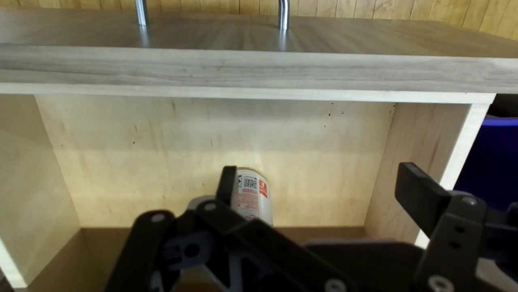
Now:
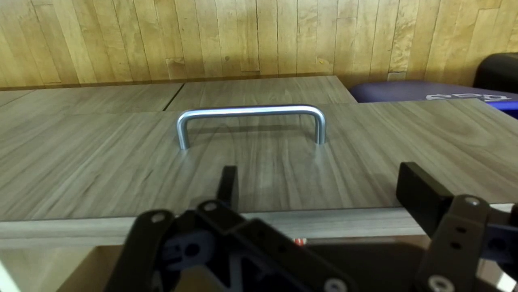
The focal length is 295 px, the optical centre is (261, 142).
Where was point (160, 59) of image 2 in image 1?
hidden
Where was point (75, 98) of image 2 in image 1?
hidden
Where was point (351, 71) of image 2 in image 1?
hidden
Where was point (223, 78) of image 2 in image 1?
hidden
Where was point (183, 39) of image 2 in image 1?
hidden
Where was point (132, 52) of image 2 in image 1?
hidden
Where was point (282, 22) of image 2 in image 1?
hidden
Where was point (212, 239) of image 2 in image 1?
on the gripper
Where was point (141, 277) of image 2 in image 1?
on the gripper
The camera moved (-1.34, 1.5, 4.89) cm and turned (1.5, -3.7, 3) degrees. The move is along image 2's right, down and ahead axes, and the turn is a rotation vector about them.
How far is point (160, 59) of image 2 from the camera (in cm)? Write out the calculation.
In image 1: hidden, so can't triangulate
Estimated depth ≈ 91.4 cm
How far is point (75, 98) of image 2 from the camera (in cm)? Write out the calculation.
In image 1: hidden, so can't triangulate
Estimated depth ≈ 77.6 cm
